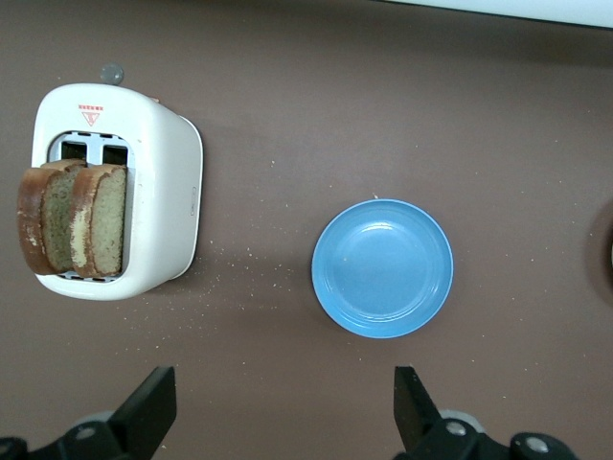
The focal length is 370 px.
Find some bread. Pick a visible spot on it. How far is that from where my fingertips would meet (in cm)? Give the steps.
Where the fingertips would meet: at (286, 374), depth ≈ 16.4 cm
Bread: at (45, 189), depth ≈ 31.5 cm
Forward = object depth - fingertip depth = 31.5 - 16.4 = 15.1 cm
Right of the fingertips ≈ -21.6 cm
Down from the fingertips ≈ -10.1 cm
Total distance = √(forward² + right² + down²) = √(15.1² + (-21.6)² + (-10.1)²) = 28.2 cm
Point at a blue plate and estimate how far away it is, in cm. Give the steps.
Position in the image: (381, 268)
Opposite edges: (312, 268), (452, 268)
Size in the image = 452 - 312 = 140 px
Physical size ≈ 19.7 cm
Distance from the camera = focal length · physical size / size in the image = 370 · 19.7 / 140 = 52.1 cm
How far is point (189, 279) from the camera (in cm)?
54.4
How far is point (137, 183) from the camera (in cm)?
36.9
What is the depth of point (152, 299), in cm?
54.6
